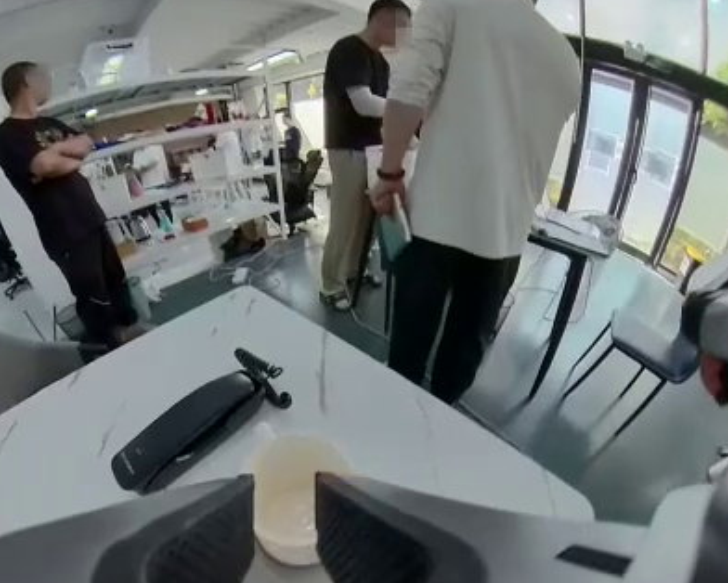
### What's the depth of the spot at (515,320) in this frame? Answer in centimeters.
About 192.4 centimeters from the camera.

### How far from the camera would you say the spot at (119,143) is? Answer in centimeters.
It's about 137.5 centimeters away.

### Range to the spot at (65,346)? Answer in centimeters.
I'd say 47.7 centimeters.

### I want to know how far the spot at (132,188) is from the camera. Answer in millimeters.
Its depth is about 1745 millimeters.

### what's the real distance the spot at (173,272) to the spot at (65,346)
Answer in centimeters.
Around 223.5 centimeters, point to point.

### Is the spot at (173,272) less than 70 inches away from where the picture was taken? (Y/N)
N

